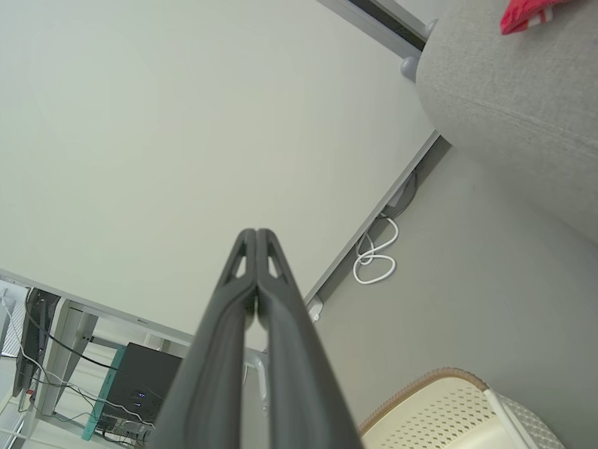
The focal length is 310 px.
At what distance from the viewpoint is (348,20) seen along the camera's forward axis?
612 millimetres

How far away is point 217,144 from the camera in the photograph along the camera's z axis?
68.5cm

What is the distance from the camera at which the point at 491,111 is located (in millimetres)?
288

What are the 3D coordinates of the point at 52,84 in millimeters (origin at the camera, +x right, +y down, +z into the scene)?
(-514, -294, 560)

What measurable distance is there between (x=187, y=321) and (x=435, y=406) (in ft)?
2.43

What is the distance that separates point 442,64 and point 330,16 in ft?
1.14

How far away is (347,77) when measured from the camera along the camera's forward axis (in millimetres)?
666

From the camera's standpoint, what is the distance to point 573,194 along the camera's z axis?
0.24m

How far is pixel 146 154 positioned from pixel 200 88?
198 mm

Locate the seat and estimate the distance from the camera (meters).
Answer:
(547,106), 0.229 meters

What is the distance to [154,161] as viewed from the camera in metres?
0.68

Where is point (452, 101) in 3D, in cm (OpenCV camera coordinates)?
(16.5, -13.2, 34.7)

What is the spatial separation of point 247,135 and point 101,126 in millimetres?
326

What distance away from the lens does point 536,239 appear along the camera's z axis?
1.811 ft

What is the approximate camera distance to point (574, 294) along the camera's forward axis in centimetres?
47.6

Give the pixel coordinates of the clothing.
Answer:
(527, 12)

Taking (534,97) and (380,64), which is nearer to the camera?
(534,97)

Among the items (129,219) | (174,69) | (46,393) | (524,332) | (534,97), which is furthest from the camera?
(46,393)

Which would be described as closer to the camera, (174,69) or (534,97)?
(534,97)
